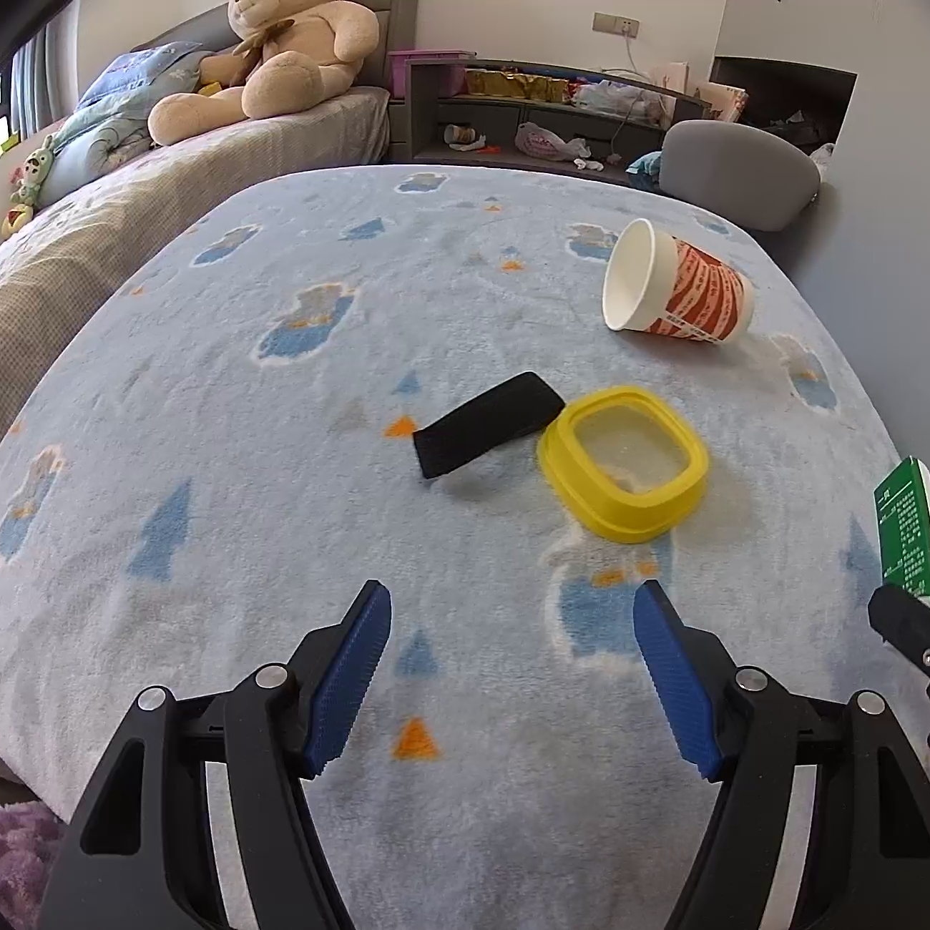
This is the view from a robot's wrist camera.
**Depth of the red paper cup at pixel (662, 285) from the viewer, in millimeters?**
206mm

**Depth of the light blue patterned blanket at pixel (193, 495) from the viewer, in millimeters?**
161mm

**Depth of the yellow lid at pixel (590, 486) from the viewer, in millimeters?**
166mm

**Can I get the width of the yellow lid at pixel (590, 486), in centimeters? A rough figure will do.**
7cm

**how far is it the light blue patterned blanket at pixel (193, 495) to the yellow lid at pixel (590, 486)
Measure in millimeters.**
173mm

